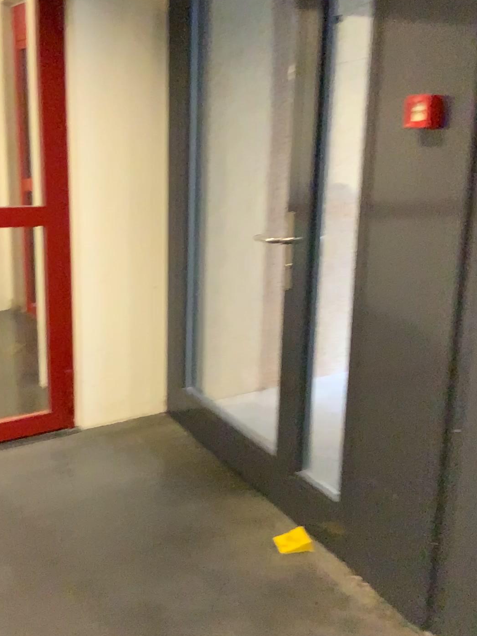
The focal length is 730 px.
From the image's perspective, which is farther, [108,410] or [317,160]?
[108,410]

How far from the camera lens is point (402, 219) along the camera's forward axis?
2146 mm

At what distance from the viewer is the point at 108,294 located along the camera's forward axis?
3.44 meters

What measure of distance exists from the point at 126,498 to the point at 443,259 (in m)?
1.59

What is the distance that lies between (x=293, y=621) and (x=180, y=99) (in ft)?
7.74

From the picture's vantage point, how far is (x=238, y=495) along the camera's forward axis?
9.78ft

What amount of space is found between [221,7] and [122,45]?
1.89 feet

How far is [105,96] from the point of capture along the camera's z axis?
3.22 m

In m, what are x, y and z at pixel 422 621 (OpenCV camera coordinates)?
(0.55, 0.91, 2.20)

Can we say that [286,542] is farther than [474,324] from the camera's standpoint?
Yes

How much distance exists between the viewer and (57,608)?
2.19 m

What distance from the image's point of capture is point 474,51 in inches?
73.6

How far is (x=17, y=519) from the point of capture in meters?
2.68

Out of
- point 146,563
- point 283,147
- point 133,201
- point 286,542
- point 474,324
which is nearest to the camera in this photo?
point 474,324

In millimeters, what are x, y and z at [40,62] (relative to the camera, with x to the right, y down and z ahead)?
(-949, -1229, 3445)

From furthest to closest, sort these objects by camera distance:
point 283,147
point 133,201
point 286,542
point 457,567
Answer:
point 283,147 > point 133,201 > point 286,542 > point 457,567

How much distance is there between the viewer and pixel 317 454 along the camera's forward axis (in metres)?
2.70

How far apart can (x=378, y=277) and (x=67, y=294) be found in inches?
67.1

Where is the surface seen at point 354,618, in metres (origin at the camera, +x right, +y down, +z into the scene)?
(0.35, 0.91, 2.23)

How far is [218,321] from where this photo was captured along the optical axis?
381 cm

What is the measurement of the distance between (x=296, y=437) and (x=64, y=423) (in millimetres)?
1301

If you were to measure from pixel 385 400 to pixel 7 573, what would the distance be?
1342 mm
